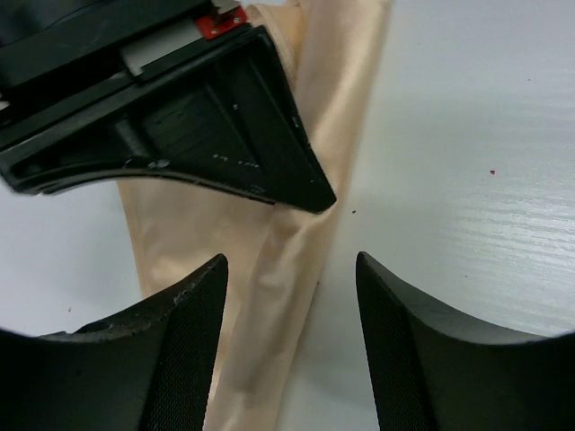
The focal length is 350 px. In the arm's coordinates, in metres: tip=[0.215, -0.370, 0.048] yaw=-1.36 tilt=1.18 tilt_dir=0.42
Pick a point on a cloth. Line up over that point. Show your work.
Cloth: pixel (328, 39)
Where the gripper would land: (310, 266)
Gap right in the image ≈ 0.014 m
Gap up in the image ≈ 0.120 m
Image right, in the arm's axes = (cos(yaw), sin(yaw)) = (cos(-1.36), sin(-1.36)) = (0.209, -0.978)
Image up, in the arm's axes = (-sin(yaw), cos(yaw)) = (0.978, 0.209)
Move = gap right × image right + gap up × image up = 0.014 × (0.209, -0.978) + 0.120 × (0.978, 0.209) = (0.120, 0.011) m
New position = tip + move = (0.215, -0.370) + (0.120, 0.011) = (0.335, -0.359) m
Length of the move = √(0.120² + 0.011²) = 0.121 m
Lined up before moving (within 0.02 m)? 0.121 ≥ 0.02, so no
